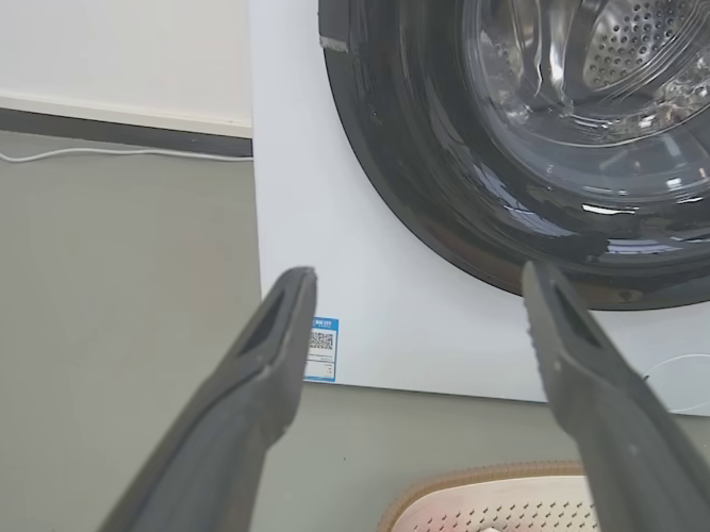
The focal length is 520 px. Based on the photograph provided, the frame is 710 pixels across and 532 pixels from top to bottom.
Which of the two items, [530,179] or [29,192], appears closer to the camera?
[530,179]

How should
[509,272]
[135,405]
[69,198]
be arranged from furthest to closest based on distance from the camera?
[69,198]
[135,405]
[509,272]

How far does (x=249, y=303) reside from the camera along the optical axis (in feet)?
2.514

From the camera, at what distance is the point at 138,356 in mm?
694

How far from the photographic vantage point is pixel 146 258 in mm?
831

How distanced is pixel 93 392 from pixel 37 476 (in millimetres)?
102

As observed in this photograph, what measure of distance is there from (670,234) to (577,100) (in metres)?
0.142

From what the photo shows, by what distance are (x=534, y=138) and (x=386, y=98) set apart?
0.130 meters

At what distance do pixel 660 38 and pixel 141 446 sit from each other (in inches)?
25.00

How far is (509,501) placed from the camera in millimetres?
464

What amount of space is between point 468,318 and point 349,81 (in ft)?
0.932

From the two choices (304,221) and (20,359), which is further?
(20,359)

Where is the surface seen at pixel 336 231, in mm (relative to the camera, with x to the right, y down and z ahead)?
(-17, -33, 487)

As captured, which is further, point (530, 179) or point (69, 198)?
point (69, 198)

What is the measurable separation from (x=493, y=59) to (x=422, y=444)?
0.429 m

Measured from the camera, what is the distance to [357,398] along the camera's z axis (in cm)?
65.2

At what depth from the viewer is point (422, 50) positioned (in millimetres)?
355

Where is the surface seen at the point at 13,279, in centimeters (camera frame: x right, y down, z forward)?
(-47.2, 1.5, 78.8)

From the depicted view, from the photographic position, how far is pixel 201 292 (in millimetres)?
781

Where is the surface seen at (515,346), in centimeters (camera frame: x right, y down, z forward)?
(17.4, 8.7, 56.4)

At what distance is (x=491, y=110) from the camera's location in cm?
39.2

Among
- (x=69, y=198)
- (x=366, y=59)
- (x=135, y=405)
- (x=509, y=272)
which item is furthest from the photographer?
(x=69, y=198)

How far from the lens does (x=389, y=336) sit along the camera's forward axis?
57.5cm
